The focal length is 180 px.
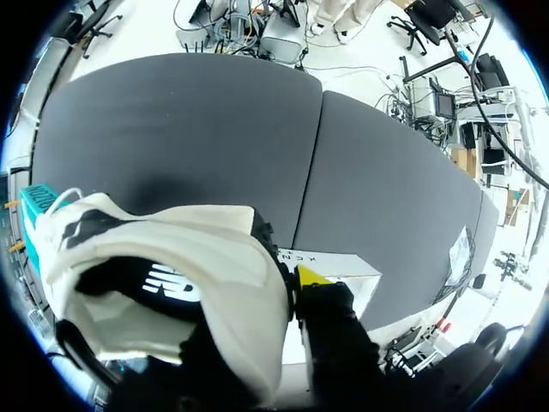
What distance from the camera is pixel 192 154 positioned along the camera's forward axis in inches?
12.14

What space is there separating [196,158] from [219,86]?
154 millimetres

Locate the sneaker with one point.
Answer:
(172, 267)

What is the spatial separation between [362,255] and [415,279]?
0.34 metres

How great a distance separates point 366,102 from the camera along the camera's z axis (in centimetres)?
113.6

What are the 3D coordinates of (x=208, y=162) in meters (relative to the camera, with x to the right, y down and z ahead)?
(-0.132, -0.074, 0.316)

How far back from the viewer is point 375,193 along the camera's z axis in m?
0.38

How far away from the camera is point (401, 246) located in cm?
42.9

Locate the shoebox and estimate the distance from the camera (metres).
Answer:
(343, 267), 0.319 metres

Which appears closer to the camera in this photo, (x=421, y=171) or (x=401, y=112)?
(x=421, y=171)

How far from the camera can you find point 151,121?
0.28 metres

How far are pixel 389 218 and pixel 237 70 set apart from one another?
1.640 feet

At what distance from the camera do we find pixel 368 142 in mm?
363

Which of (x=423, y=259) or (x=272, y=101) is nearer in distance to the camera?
(x=272, y=101)

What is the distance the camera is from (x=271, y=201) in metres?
0.35

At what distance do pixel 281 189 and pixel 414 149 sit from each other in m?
0.40

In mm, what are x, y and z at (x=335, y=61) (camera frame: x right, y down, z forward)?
(450, -1099, 1042)

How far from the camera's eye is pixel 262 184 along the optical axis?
34.0 cm

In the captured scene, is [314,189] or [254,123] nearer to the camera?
[254,123]
